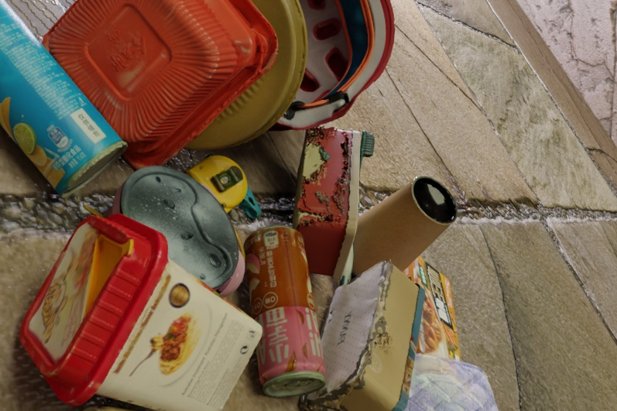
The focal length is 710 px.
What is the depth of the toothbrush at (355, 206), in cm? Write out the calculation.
Opposite edges: (368, 131), (341, 285)
True size parallel to the image plane ≈ 17.1 cm
Apparent size = √((368 - 341)² + (285 - 131)²) = 156 px
Distance from the camera = focal length × true size / apparent size = 710 × 17.1 / 156 = 77.8 cm
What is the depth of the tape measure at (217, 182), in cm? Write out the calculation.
Opposite edges: (202, 160), (242, 200)
True size parallel to the image plane ≈ 5.6 cm
Apparent size = √((242 - 202)² + (200 - 160)²) = 57 px
Distance from the camera = focal length × true size / apparent size = 710 × 5.6 / 57 = 69.8 cm
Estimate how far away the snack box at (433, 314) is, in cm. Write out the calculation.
Opposite edges: (422, 257), (439, 356)
True size parallel to the image plane ≈ 12.0 cm
Apparent size = √((439 - 422)² + (356 - 257)²) = 100 px
Distance from the camera = focal length × true size / apparent size = 710 × 12.0 / 100 = 85.2 cm
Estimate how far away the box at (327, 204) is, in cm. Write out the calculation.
Opposite edges: (334, 127), (320, 275)
True size parallel to the image plane ≈ 15.9 cm
Apparent size = √((334 - 320)² + (275 - 127)²) = 149 px
Distance from the camera = focal length × true size / apparent size = 710 × 15.9 / 149 = 75.8 cm
